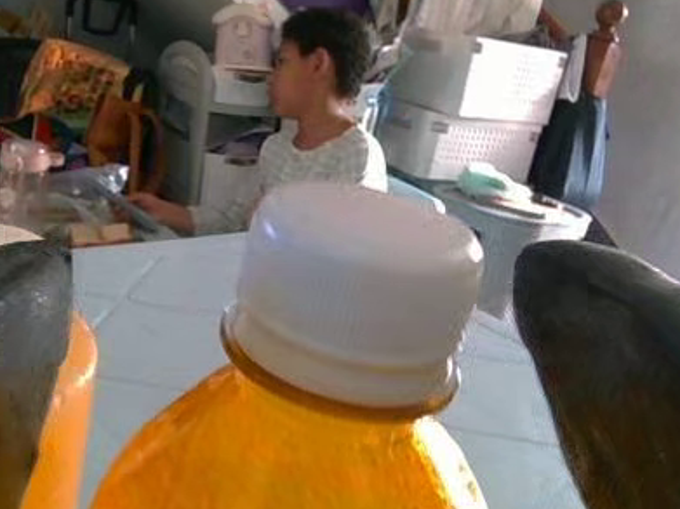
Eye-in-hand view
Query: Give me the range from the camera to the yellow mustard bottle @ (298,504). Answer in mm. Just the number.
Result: 86
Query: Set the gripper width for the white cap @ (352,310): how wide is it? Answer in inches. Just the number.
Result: 1
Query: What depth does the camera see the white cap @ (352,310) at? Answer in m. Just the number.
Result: 0.08
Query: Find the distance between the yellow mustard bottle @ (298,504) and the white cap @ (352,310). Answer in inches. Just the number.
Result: 1
